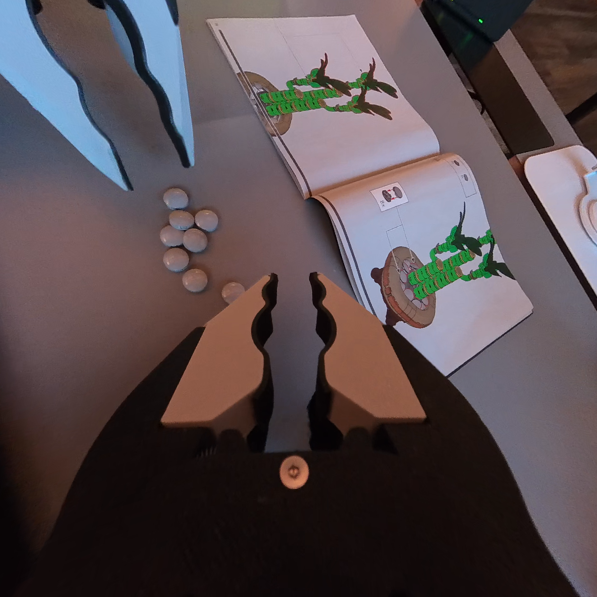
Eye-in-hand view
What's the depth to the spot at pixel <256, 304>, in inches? 4.2 in.
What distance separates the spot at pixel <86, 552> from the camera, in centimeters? 4.1 cm.
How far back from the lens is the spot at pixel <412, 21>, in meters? 0.322 m.
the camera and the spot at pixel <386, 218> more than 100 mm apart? Yes.
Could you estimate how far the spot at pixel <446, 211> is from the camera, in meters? 0.236 m.
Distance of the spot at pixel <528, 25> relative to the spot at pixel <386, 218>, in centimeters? 335.6 cm.
